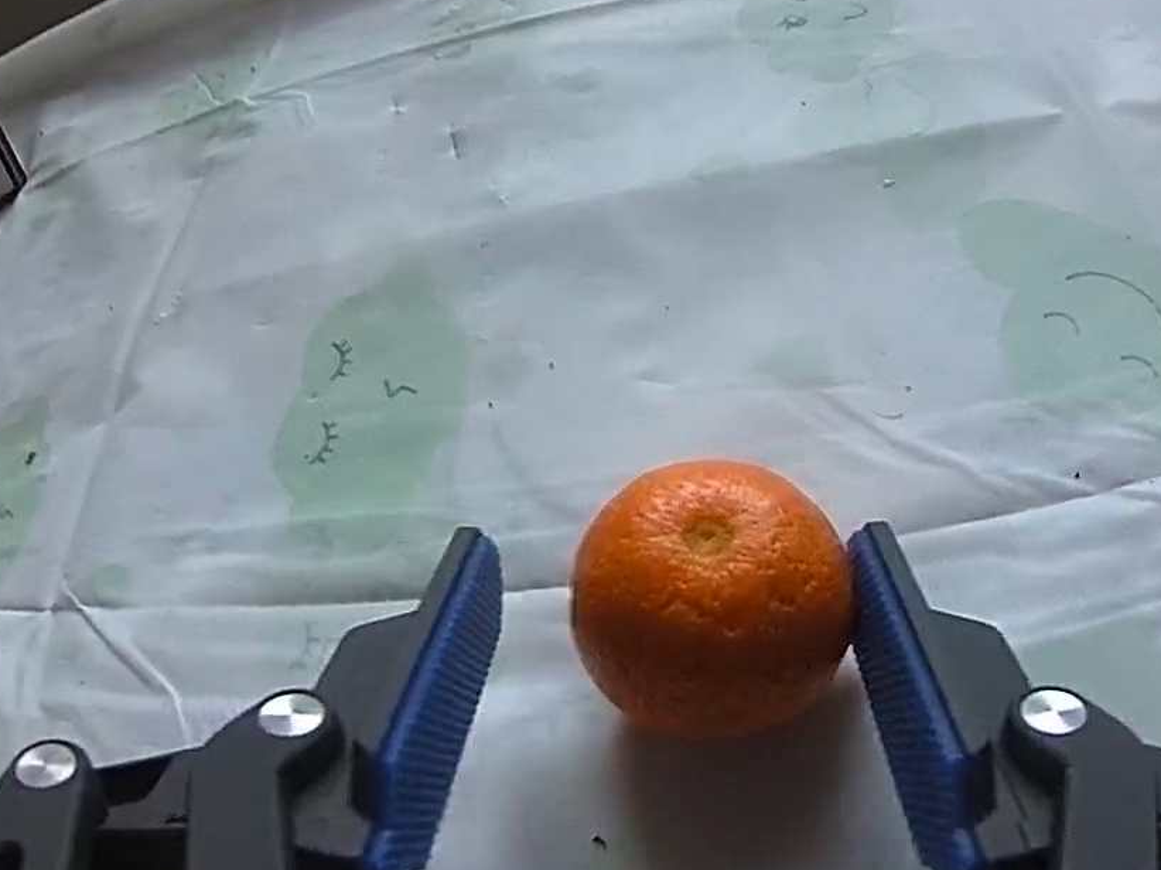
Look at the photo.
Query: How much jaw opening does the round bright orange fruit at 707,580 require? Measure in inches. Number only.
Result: 1.4
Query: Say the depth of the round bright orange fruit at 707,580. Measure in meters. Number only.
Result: 0.103
